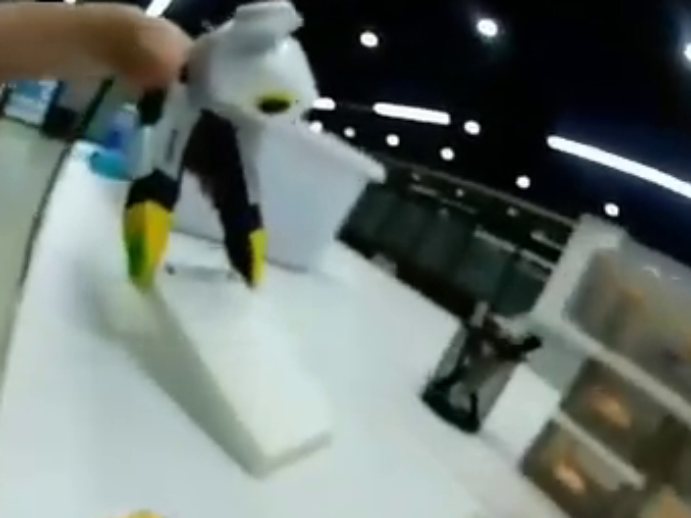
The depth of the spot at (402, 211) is 240.9 in.
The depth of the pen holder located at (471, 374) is 16.7 in.
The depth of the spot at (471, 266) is 221.5 in.
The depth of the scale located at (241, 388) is 8.8 in.
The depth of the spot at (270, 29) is 9.5 in.
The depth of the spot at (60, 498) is 4.7 in.
